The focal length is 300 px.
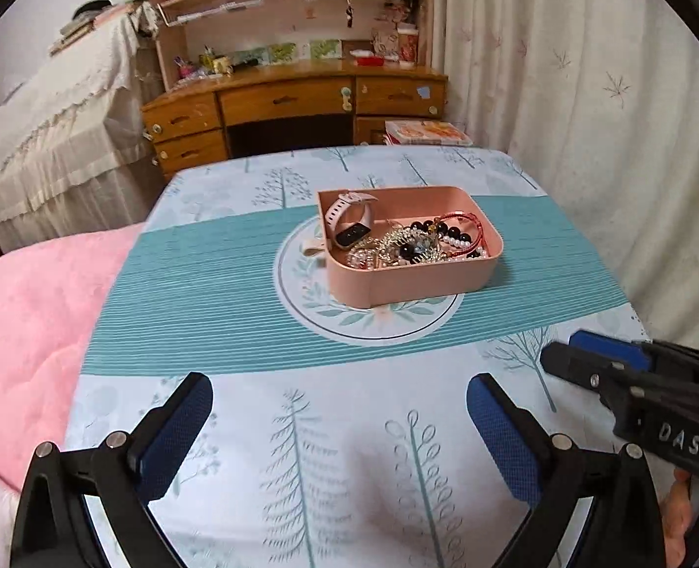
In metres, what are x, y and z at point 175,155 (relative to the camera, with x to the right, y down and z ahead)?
(-0.712, -0.537, 1.019)

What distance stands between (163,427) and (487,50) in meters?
1.09

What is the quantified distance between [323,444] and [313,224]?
0.831 ft

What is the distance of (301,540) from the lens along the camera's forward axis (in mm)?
148

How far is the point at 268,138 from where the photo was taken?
1.15m

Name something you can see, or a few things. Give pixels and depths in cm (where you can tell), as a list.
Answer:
- book (427, 132): 84.4 cm
- curtain (584, 80)
- red bangle (469, 235)
- pink quilt (18, 326)
- pink-strapped smartwatch (351, 225): 34.5 cm
- draped cabinet (57, 119)

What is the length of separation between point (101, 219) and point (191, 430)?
60.56 inches

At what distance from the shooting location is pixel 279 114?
96.8cm

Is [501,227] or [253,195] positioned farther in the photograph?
[253,195]

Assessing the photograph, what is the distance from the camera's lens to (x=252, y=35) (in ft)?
3.52

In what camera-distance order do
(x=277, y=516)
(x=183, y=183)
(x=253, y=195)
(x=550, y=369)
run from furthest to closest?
1. (x=183, y=183)
2. (x=253, y=195)
3. (x=277, y=516)
4. (x=550, y=369)

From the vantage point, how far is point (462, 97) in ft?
2.93

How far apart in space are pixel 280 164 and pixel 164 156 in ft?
2.96

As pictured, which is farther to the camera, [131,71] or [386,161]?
[131,71]

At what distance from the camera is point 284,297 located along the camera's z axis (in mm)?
289

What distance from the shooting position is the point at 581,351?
116mm

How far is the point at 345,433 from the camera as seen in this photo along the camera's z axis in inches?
7.99

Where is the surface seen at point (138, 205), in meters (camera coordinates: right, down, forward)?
(-0.915, -0.350, 1.058)
